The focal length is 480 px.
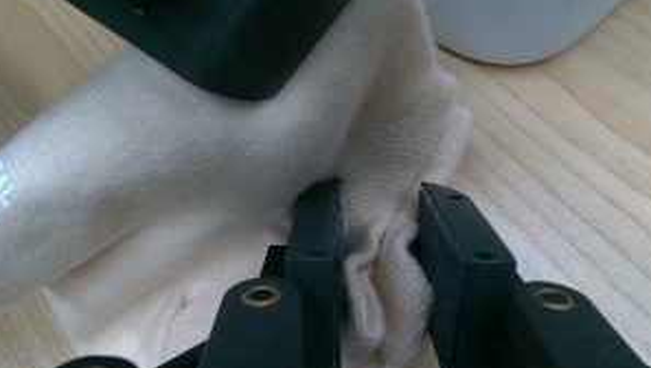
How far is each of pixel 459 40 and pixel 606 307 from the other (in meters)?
0.081

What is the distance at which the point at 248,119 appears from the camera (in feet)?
0.230

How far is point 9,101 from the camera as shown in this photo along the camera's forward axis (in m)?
0.151

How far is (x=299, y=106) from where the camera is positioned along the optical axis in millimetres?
71

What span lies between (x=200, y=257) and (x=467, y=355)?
52 millimetres

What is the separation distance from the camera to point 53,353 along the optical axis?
0.112 metres

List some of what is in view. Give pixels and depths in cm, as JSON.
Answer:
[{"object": "sock", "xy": [128, 165], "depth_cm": 7.1}]

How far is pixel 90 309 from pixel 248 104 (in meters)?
0.056

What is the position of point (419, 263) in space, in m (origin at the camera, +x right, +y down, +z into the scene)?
(0.018, 0.015, 0.088)

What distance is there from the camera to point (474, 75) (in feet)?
0.467

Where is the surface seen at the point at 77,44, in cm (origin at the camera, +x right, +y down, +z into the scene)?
(-8.1, -4.6, 16.1)

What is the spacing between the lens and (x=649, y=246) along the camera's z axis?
4.43 inches

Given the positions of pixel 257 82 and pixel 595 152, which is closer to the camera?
pixel 257 82

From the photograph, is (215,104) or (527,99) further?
(527,99)

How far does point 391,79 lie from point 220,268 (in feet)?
0.166

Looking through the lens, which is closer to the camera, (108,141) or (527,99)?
(108,141)

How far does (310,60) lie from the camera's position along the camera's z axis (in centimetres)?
6.2

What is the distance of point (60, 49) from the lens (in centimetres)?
16.1
